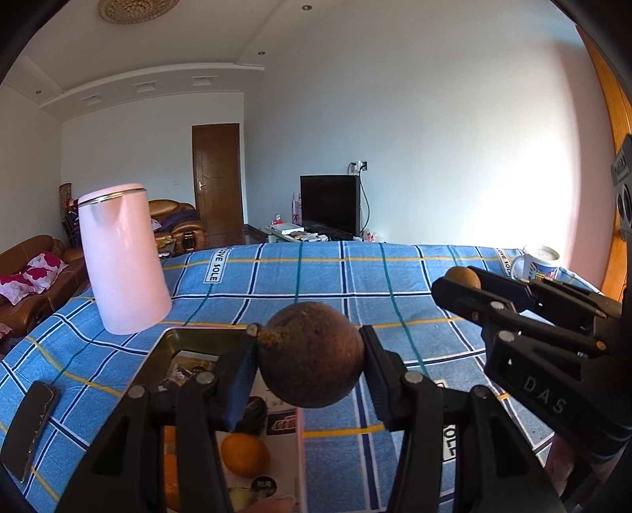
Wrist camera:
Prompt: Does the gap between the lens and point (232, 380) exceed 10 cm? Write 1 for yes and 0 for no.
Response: 0

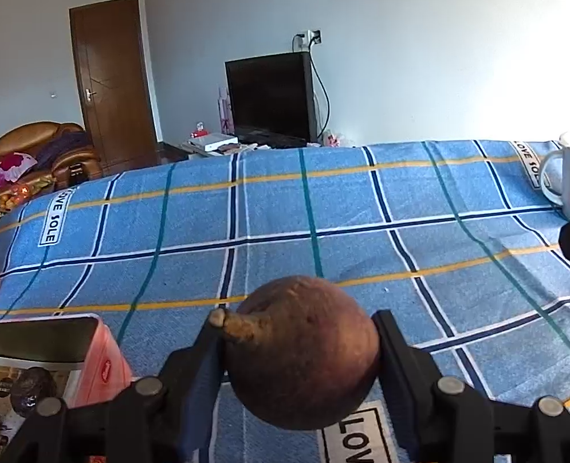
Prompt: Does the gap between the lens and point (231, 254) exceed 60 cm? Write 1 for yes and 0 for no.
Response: 0

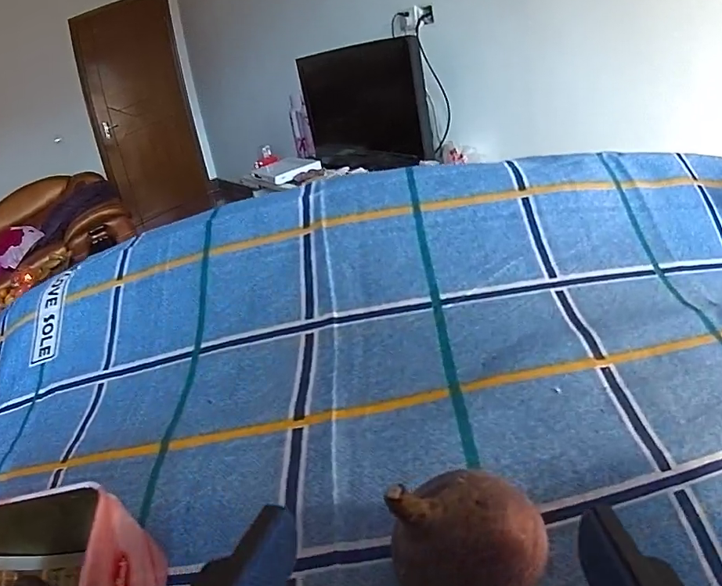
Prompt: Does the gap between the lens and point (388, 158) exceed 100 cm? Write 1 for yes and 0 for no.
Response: 1

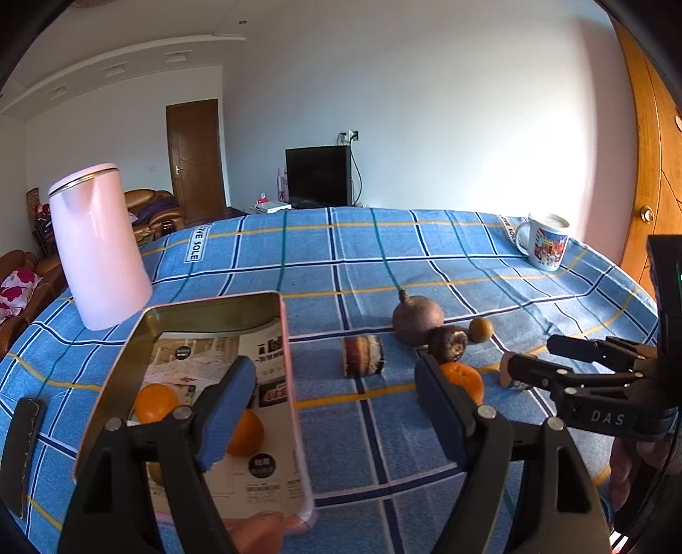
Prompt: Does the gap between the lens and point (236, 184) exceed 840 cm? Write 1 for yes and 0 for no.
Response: 0

